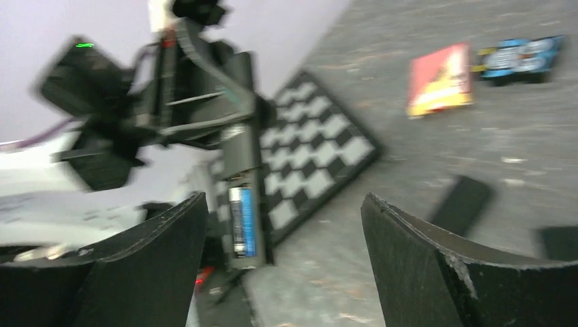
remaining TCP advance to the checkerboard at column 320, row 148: 227 millimeters
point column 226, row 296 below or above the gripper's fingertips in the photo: below
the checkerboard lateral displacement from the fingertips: right: 52 millimeters
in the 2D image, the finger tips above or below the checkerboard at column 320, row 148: below
